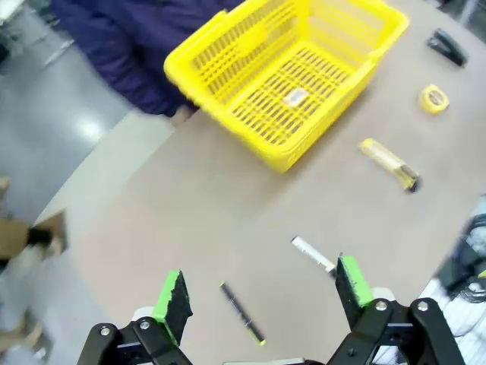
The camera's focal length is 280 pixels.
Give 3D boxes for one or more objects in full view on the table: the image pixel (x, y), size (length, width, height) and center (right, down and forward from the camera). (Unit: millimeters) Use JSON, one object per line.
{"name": "yellow tape roll", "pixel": [433, 99], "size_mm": [86, 64, 22], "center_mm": [431, -185, 495]}

